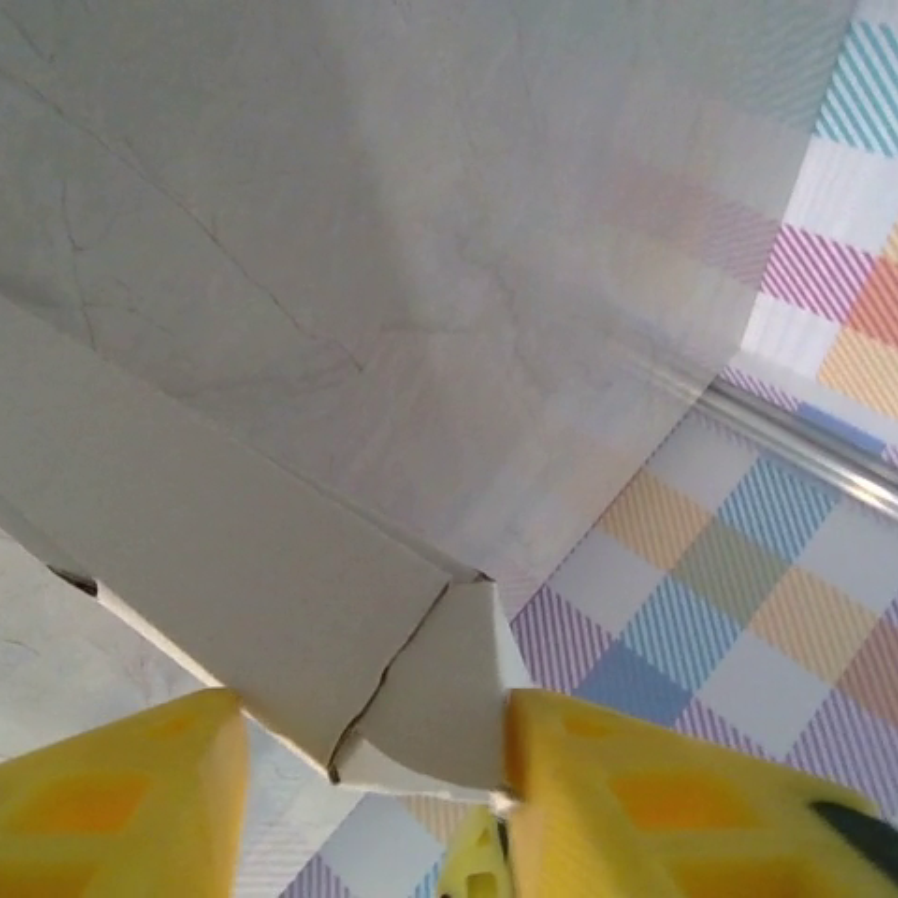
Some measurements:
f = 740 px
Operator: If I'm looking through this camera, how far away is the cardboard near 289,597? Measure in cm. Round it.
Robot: About 9 cm
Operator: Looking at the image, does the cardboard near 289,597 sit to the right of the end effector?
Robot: No
